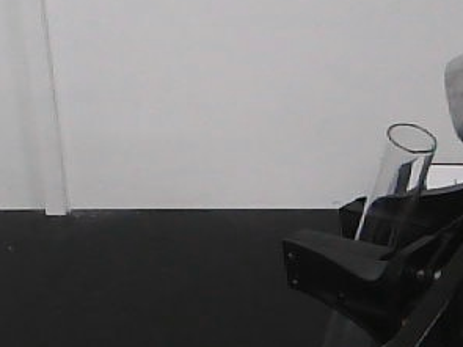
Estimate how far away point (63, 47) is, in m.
0.91
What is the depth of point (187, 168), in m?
0.99
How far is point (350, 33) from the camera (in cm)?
90.5
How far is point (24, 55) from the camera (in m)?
0.92
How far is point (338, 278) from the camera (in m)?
0.28
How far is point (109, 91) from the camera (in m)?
0.94
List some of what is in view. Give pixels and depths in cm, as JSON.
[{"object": "tall clear test tube", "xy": [416, 143], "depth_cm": 96.7}]
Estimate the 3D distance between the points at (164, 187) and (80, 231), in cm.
11.8
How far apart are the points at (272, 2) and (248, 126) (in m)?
0.16
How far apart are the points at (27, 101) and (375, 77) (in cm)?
42.4
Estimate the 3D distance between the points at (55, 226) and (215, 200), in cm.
20.5
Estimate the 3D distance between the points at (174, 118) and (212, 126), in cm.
4.8
